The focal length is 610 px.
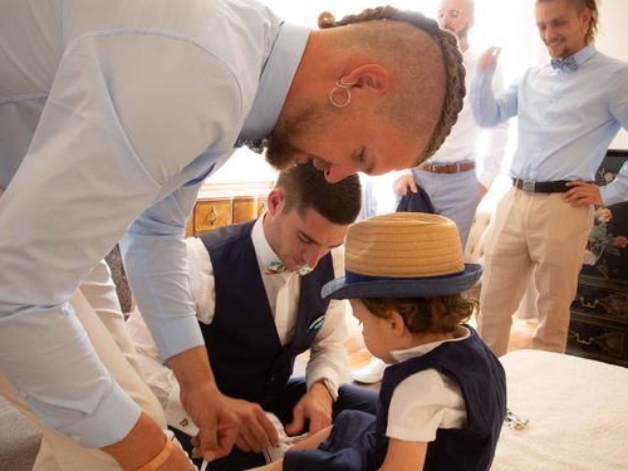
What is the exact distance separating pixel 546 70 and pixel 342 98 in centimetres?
229

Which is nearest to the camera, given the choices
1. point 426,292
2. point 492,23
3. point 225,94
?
point 225,94

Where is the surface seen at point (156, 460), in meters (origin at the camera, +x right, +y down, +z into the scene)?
(-0.22, 0.31, 0.85)

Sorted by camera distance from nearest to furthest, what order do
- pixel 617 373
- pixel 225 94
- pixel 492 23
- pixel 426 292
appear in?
1. pixel 225 94
2. pixel 426 292
3. pixel 617 373
4. pixel 492 23

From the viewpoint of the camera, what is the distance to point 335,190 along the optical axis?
151cm

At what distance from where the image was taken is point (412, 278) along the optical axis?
111 cm

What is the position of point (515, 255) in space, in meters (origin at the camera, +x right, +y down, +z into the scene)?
(0.94, 0.09, 2.89)

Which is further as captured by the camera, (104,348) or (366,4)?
(366,4)

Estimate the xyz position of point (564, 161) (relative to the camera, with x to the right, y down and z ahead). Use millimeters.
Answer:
(1112, -329, 2741)

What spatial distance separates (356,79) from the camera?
0.90m

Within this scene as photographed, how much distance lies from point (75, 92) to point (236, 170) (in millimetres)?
3445

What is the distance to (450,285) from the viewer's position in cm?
110

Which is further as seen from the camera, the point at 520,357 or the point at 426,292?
the point at 520,357

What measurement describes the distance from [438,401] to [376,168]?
40 cm

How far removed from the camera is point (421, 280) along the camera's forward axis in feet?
3.61

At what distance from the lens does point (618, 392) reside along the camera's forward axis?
166 centimetres

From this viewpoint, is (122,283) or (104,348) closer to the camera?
(104,348)

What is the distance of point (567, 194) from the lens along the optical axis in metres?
2.71

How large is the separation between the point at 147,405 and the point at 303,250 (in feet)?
2.07

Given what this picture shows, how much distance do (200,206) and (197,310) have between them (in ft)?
6.71

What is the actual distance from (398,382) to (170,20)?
0.69 metres

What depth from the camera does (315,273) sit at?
169cm

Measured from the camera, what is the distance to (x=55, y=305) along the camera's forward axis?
0.73 m
